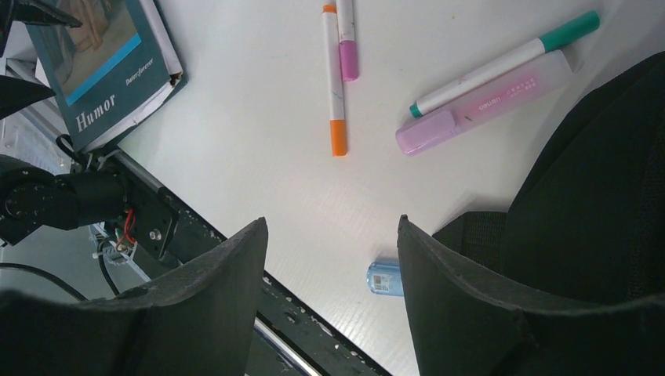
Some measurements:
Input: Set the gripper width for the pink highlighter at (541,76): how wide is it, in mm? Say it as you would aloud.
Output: Twenty-three millimetres
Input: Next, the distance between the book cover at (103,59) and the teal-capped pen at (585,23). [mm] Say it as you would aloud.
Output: Four hundred thirty-six millimetres
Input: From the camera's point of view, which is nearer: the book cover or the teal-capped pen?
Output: The teal-capped pen
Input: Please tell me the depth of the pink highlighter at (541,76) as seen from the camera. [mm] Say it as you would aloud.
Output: Two hundred fourteen millimetres
